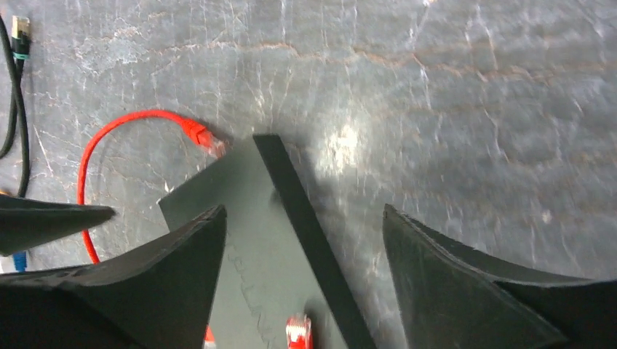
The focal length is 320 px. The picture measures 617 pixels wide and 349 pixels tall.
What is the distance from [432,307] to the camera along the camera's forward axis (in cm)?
9.0

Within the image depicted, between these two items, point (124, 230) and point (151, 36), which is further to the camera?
point (124, 230)

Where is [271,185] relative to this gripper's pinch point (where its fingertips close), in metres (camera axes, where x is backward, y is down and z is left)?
(-0.017, -0.012, 0.018)

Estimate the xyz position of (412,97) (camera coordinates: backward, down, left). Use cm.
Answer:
(-15.0, -3.7, -5.1)

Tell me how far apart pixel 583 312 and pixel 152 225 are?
0.28m

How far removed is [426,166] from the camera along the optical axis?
0.15 m

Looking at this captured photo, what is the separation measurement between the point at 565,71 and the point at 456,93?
39 mm

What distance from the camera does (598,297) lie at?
43 millimetres

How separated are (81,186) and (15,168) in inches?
7.06

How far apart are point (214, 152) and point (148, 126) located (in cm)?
7.9

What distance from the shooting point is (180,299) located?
94mm

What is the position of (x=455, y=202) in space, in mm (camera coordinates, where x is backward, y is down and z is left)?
(-147, 13, -69)

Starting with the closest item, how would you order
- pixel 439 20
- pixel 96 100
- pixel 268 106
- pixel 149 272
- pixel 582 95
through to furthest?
1. pixel 149 272
2. pixel 582 95
3. pixel 439 20
4. pixel 268 106
5. pixel 96 100

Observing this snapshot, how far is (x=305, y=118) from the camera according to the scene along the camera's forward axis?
18.0 cm

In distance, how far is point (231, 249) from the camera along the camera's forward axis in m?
0.19

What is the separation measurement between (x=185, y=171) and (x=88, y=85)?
15.0 centimetres

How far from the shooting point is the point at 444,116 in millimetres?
144

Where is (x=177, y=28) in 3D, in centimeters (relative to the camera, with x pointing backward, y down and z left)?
(-22.3, -10.5, 9.2)

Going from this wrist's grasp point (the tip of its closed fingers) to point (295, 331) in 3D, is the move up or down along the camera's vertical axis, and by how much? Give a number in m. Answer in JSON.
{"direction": "down", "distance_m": 0.063}

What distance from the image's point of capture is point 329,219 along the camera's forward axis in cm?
18.1

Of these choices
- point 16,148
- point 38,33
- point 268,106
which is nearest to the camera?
point 268,106

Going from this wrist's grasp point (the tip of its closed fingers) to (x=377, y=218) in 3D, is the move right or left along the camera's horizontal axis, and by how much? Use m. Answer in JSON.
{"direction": "right", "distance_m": 0.039}

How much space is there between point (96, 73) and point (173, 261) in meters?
0.27

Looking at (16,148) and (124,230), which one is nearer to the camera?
(124,230)

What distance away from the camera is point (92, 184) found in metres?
0.31

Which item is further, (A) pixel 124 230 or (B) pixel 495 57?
(A) pixel 124 230

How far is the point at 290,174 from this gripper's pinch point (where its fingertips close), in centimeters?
3.9
